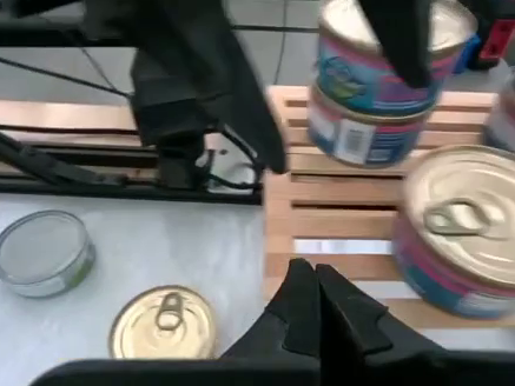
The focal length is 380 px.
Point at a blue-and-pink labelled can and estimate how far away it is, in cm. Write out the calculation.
Pixel: (370, 141)
Edges: (308, 119), (415, 143)
Span in the image = √((415 - 308)² + (143 - 119)²) = 110 px
Real span ≈ 6.9 cm
Distance = focal length · real span / span in the image = 380 · 6.9 / 110 = 23.8 cm
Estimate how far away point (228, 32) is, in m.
0.116
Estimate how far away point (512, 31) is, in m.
2.033
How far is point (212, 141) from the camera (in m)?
0.501
